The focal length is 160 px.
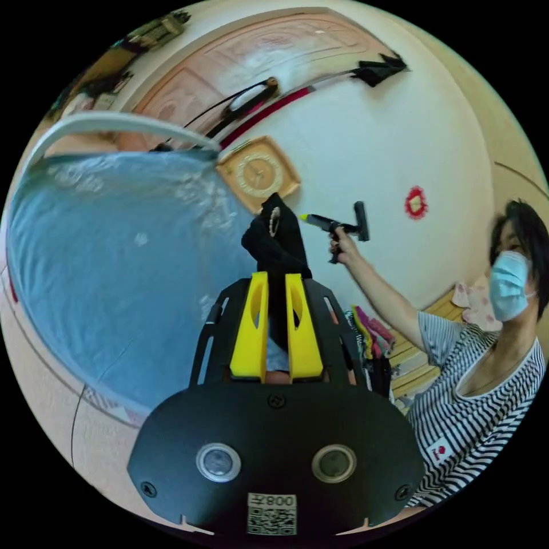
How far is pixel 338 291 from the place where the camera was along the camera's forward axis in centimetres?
139.8

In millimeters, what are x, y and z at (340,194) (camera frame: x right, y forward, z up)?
(431, 940, 564)

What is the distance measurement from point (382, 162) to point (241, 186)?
94.9 centimetres

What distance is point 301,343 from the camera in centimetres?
7.3

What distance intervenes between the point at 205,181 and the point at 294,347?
673mm

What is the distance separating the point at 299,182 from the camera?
85.2 centimetres

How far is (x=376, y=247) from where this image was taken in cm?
113.9

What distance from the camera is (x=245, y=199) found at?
80.5cm

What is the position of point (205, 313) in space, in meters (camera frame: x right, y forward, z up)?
(-0.115, 0.242, -0.054)

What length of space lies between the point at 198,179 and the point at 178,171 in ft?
0.35

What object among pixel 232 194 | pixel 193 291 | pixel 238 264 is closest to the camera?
pixel 193 291

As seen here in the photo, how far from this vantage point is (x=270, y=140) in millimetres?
728

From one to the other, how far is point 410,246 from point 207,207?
1.54 m

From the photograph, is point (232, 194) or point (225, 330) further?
point (232, 194)

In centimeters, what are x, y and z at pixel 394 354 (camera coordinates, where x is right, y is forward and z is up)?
(143.0, 150.5, -91.2)

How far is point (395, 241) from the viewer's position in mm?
1093

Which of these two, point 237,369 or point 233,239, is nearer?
point 237,369

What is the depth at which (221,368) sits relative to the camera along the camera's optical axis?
61 millimetres

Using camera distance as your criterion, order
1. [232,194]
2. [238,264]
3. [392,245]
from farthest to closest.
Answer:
1. [392,245]
2. [232,194]
3. [238,264]

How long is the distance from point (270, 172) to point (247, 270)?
2.254ft

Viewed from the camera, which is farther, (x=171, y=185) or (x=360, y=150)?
(x=360, y=150)

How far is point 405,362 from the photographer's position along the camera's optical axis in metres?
1.39

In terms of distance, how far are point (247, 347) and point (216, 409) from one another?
0.103ft
